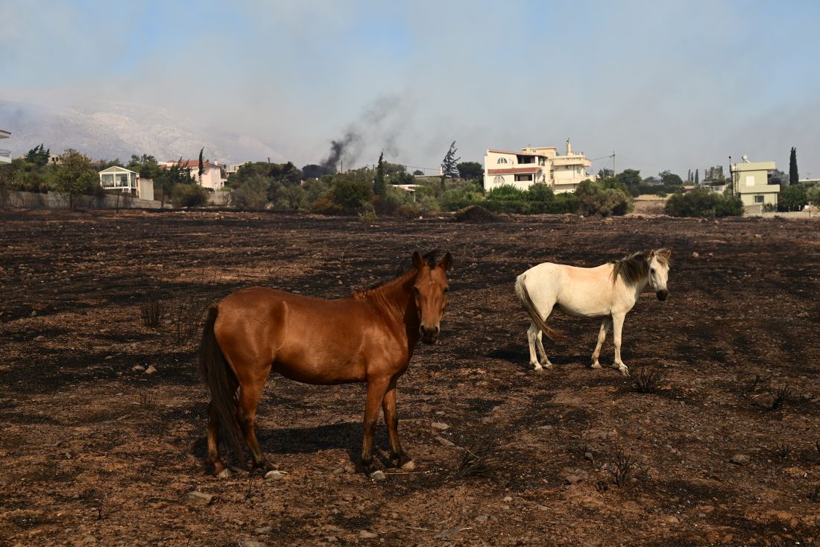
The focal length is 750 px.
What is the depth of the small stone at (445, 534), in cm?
611.7
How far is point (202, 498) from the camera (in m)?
6.734
